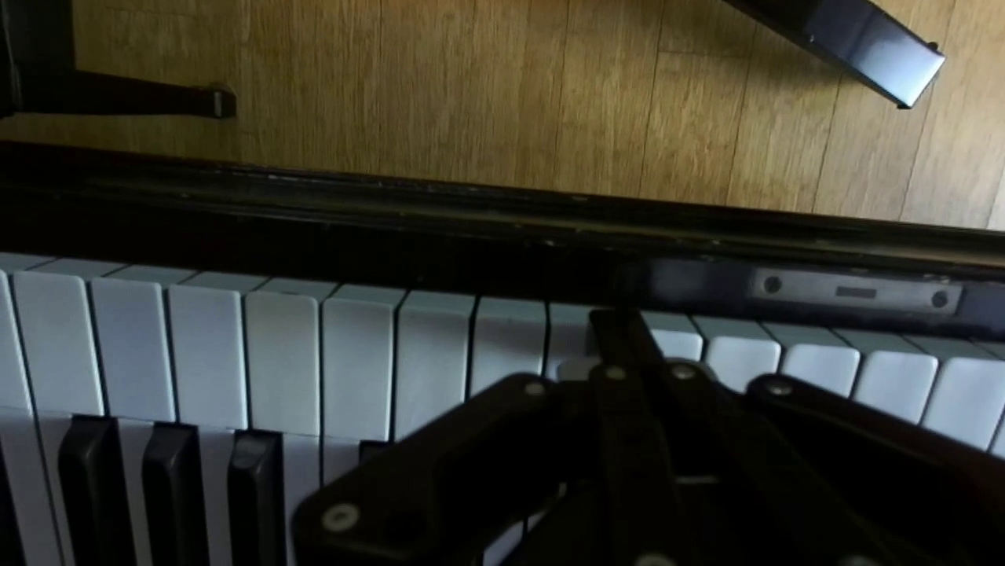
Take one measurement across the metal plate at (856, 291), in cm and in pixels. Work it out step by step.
Actual size ~ 6.8 cm
Opposite edges: (751, 283), (958, 300)
Size in the image = sqrt((958 - 751)**2 + (300 - 283)**2) = 208 px
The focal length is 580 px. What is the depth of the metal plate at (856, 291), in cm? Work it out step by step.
Distance from the camera = focal length * actual size / size in the image = 580 * 6.8 / 208 = 19.0 cm
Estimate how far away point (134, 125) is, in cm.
89.0
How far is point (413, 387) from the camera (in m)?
0.18
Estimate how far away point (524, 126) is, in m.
0.88
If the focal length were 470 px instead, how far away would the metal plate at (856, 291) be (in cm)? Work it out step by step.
Distance from the camera = focal length * actual size / size in the image = 470 * 6.8 / 208 = 15.4 cm
